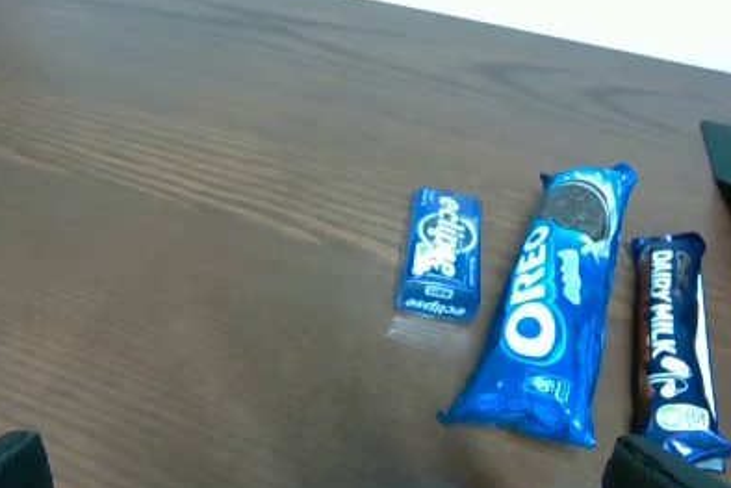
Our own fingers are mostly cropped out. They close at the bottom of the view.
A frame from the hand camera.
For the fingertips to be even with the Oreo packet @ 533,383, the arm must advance 11.8 centimeters.
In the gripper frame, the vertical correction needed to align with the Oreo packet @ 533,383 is 7.7 centimeters down.
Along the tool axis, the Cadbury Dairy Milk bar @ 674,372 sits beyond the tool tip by 13.8 centimeters.
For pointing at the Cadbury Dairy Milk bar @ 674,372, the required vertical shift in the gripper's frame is down.
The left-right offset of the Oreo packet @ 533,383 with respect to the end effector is 8.3 centimeters to the right.
